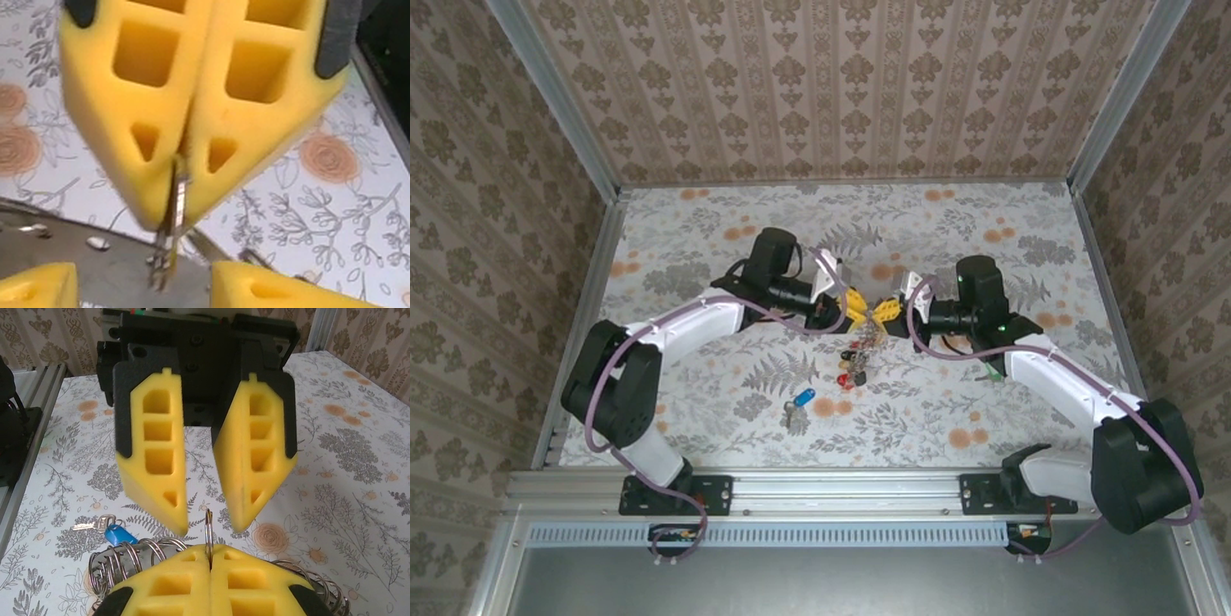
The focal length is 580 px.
For the log: distance between point (x=127, y=158) and point (x=289, y=135)? Report lengths in centimetres. Return JSON. -> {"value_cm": 2.8}
How far does the camera sit from point (x=198, y=52)? Report lengths in centimetres. Return JSON. -> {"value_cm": 9.7}
Can you tell how far point (x=159, y=109) is from the camera? Report lengths in centimetres. Return JSON. -> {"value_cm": 9.6}
What distance separates point (x=180, y=172) from point (x=159, y=109)? Report lengths in centimetres. Return JSON. -> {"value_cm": 1.1}
Compute the depth of point (x=152, y=218) in camera coordinates. Report lengths in centimetres. Return JSON. -> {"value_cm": 9.8}
Is point (x=289, y=135) more in the foreground than point (x=64, y=305)? Return JSON. -> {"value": false}
what depth is point (x=180, y=172) at
Report lengths in centimetres. Return JSON. -> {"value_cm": 9.6}
